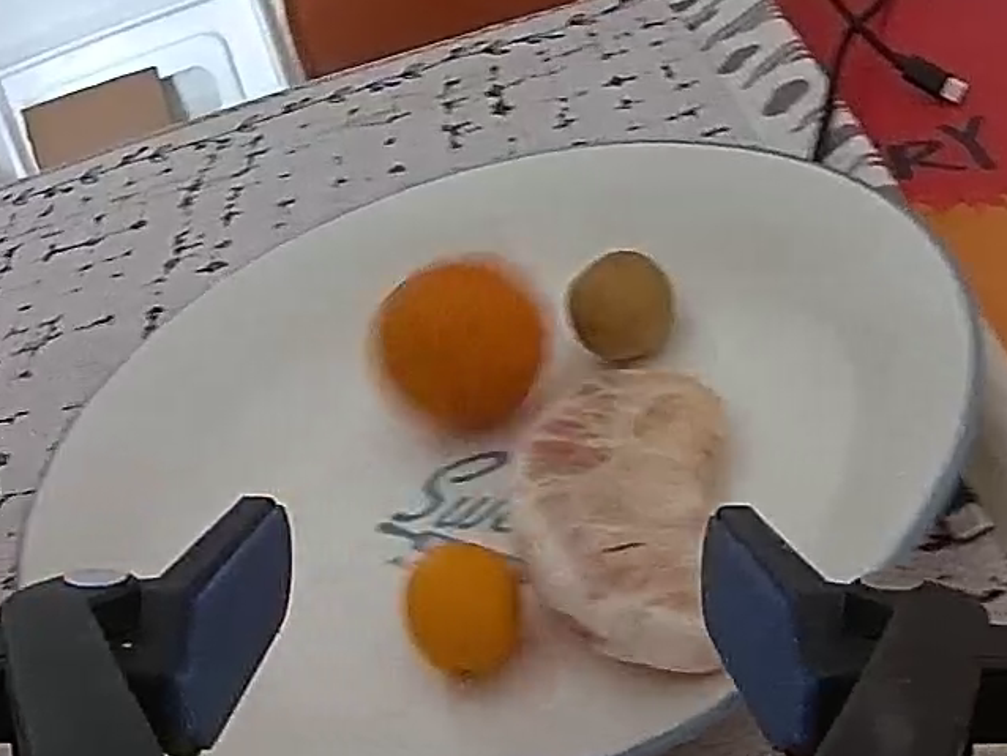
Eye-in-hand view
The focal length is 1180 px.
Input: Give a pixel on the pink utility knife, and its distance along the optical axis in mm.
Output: I don't see any pink utility knife in this image.
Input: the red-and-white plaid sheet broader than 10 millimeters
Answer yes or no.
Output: I don't see any red-and-white plaid sheet in this image.
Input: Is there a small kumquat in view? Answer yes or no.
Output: Yes.
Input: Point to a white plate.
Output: x=853, y=276
